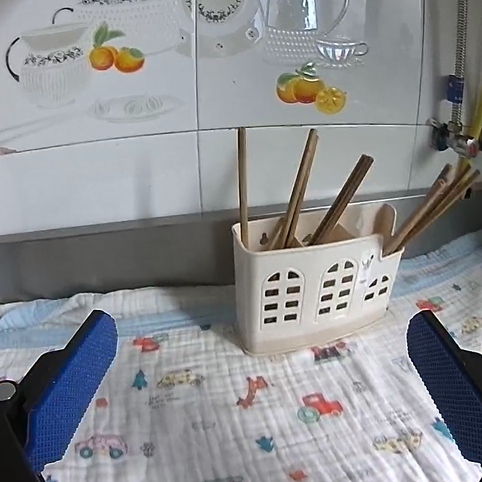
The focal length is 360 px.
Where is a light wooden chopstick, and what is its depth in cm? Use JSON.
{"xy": [350, 187], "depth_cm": 32.1}
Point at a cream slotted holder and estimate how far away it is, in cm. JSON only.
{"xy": [298, 296], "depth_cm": 36.4}
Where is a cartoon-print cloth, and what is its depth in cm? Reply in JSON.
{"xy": [213, 469], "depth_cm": 25.6}
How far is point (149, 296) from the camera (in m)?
0.440
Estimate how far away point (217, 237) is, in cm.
46.6
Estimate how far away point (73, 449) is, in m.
0.252
